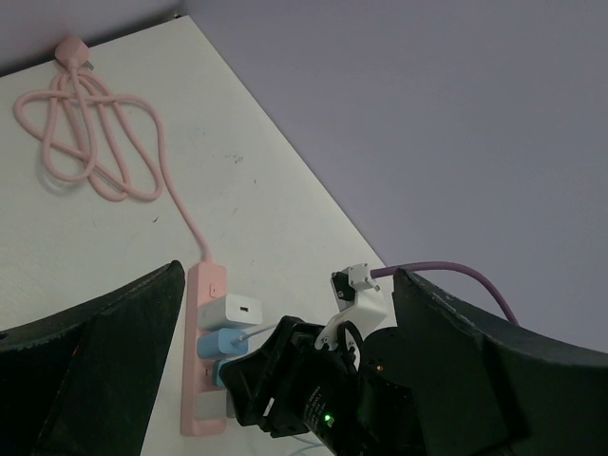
what move in the camera's directions, left/right, up/down and forward/back, gets the pink socket strip located at (205, 275) to where the white adapter located at (231, 311) is?
1.8 inches to the right, 1.3 inches down, 2.4 inches back
The white adapter wider than 0.87 inches? (Y/N)
Y
